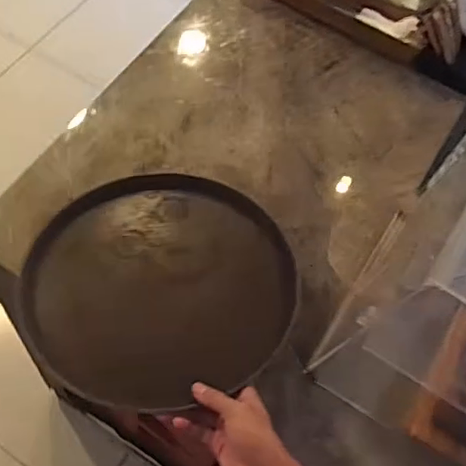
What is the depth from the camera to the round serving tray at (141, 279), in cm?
72.5
